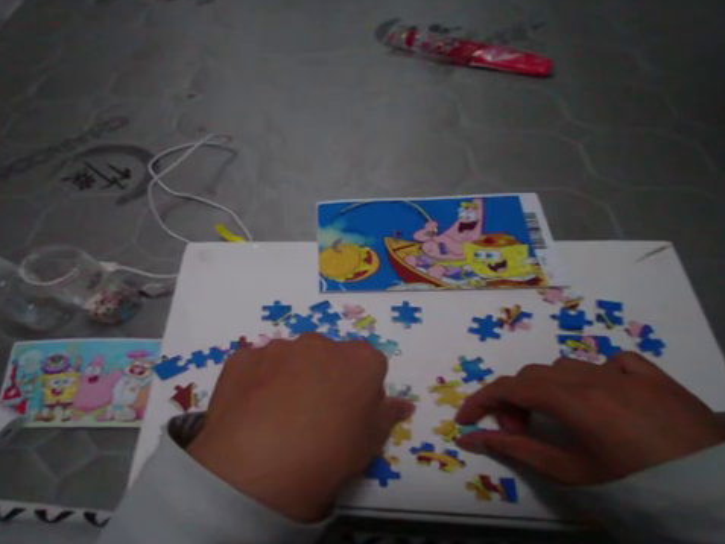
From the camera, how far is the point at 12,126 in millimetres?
605

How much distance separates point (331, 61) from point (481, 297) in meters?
0.590

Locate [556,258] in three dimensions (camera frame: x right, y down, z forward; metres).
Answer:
(0.130, -0.012, 0.348)

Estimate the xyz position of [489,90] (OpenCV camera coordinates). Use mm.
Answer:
(168, -325, 675)

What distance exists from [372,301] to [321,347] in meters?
0.107

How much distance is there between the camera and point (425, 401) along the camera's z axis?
0.290m

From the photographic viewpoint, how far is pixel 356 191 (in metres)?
0.552

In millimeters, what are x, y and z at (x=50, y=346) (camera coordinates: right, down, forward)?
(-296, 94, 407)

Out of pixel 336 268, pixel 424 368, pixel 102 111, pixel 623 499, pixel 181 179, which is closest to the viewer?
pixel 623 499

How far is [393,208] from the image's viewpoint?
1.198 ft

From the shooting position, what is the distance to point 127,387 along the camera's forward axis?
385mm

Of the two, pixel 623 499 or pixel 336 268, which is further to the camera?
pixel 336 268

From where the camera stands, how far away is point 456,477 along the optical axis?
0.269 m

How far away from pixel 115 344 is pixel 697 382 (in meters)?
0.427

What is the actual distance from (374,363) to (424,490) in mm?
108

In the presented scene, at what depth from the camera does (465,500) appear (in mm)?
262

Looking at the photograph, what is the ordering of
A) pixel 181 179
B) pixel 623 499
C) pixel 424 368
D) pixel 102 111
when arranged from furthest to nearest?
pixel 102 111, pixel 181 179, pixel 424 368, pixel 623 499

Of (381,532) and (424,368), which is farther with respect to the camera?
(381,532)

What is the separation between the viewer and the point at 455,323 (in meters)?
0.319

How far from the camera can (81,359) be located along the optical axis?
39.8 centimetres

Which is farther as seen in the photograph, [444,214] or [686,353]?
[444,214]

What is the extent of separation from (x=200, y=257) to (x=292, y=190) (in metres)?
0.243

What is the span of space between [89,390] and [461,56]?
28.43 inches
